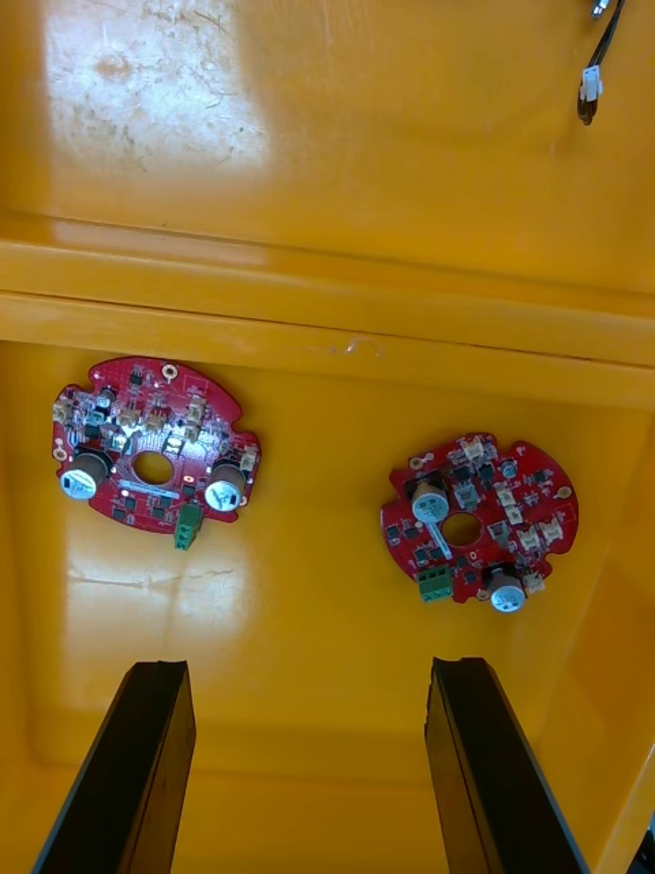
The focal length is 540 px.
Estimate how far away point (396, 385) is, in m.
0.239
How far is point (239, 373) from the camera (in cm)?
23.4
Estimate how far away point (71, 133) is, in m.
0.204
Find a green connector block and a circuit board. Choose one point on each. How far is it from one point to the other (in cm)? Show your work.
Green connector block: pixel (190, 520), depth ≈ 24.8 cm
Circuit board: pixel (517, 508), depth ≈ 24.8 cm
Offset in the image plane ≈ 15.2 cm
Depth offset = 24.8 − 24.8 = 0.0 cm
Distance = √(offset in the image plane² + depth offset²) = √(15.2² + 0.0²) = 15.2 cm
